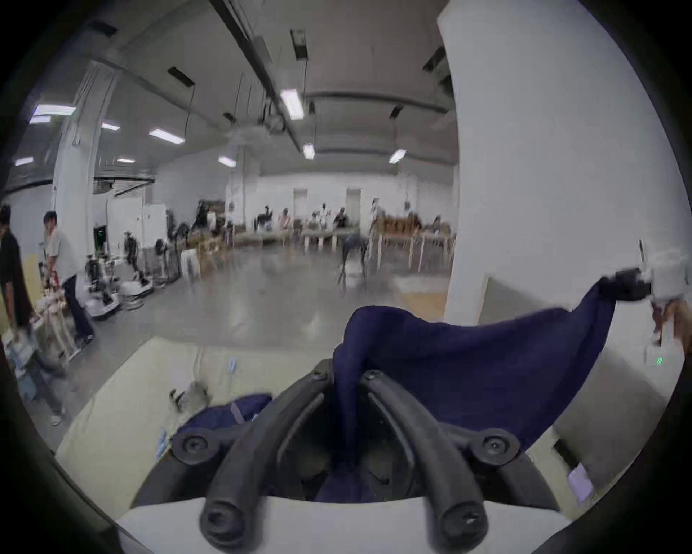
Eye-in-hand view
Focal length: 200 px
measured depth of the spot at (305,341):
199.6 cm
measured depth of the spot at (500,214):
85.4 cm
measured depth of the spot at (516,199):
72.0 cm
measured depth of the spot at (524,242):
70.7 cm
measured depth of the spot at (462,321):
124.5 cm
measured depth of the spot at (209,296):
300.7 cm
